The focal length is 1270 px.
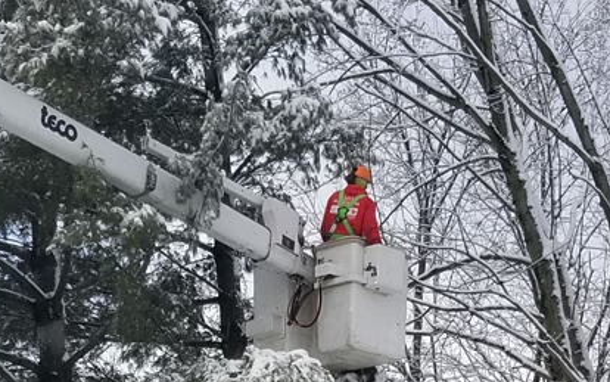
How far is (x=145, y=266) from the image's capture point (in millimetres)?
10556

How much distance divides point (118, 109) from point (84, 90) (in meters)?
1.62

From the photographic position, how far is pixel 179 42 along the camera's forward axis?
40.2 feet

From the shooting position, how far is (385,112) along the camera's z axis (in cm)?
1303

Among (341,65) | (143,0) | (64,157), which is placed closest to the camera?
(64,157)

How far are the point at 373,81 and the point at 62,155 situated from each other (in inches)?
192

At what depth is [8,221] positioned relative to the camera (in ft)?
36.4

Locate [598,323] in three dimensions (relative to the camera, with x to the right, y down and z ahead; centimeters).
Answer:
(306, 138, 1354)

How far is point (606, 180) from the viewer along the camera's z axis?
10848 millimetres

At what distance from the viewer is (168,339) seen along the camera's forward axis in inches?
457

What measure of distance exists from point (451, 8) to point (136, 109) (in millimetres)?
3201

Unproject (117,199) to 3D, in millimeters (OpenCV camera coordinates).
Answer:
(-1424, 68, 9571)

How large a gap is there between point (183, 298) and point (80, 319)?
1.46 metres

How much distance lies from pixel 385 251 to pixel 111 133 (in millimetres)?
3475

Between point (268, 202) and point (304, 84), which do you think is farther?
point (304, 84)

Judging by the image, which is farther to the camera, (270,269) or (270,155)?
(270,155)

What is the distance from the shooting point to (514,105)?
12557 millimetres

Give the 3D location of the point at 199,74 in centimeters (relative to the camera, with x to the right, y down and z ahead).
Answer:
(-103, -114, 1235)

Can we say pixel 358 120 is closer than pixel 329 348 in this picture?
No

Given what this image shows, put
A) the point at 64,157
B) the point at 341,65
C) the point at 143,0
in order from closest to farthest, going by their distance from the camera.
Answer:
the point at 64,157
the point at 143,0
the point at 341,65

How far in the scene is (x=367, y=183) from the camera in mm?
9808

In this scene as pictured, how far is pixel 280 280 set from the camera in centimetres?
962

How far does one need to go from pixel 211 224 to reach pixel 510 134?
386 centimetres
